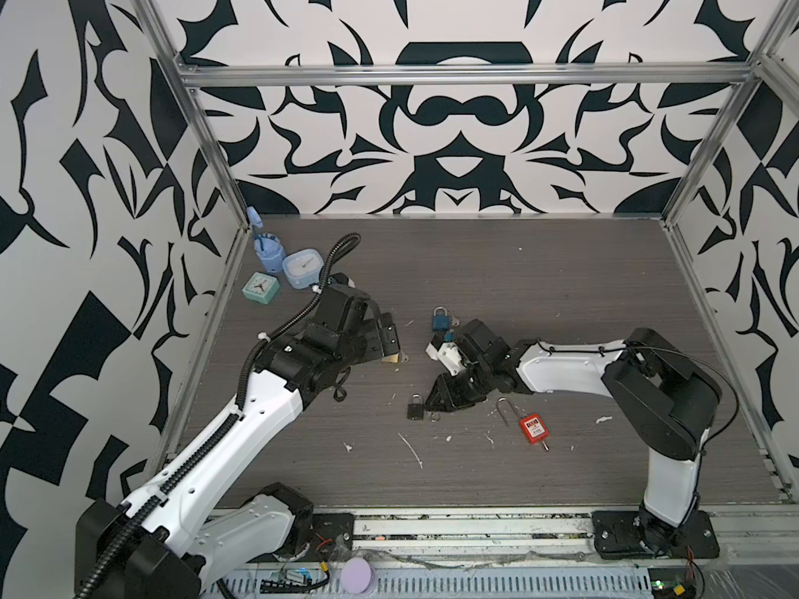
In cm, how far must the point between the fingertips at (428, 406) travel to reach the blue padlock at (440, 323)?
19.5
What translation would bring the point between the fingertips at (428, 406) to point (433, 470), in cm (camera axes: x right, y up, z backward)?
0.9, -9.9, 6.3
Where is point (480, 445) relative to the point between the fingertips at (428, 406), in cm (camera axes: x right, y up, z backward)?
9.8, -6.6, 3.0
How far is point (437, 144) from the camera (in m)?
1.113
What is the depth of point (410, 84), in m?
1.006
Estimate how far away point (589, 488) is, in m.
0.812
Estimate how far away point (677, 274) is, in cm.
115.7
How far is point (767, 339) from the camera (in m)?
0.933
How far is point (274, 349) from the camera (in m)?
0.547
